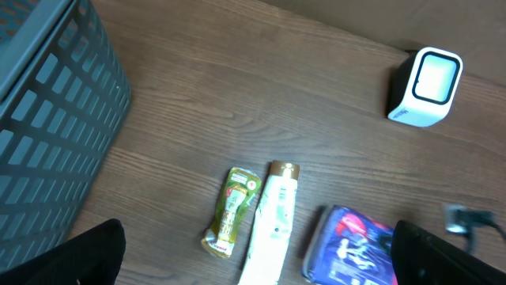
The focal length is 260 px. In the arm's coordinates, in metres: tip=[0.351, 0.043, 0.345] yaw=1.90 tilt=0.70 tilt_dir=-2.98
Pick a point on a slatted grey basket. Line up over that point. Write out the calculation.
Slatted grey basket: pixel (47, 103)
Spot straight below the gripper: (225, 212)
Gap right in the picture ≈ -0.171 m
Gap up in the picture ≈ 0.100 m
Picture right, in the arm's axes = (cos(yaw), sin(yaw)) = (cos(1.90), sin(1.90)) = (-0.323, 0.946)
Picture up, in the arm's axes = (-sin(yaw), cos(yaw)) = (-0.946, -0.323)
Move = gap right · picture right + gap up · picture up = -0.171 · (-0.323, 0.946) + 0.100 · (-0.946, -0.323) = (-0.039, -0.194) m
Goal = tip + move = (0.351, 0.043) + (-0.039, -0.194) = (0.312, -0.151) m
Distance to move = √((-0.039)² + (-0.194)²) = 0.198 m
Lined up before the move (within 0.02 m)? 0.198 ≥ 0.02, so no
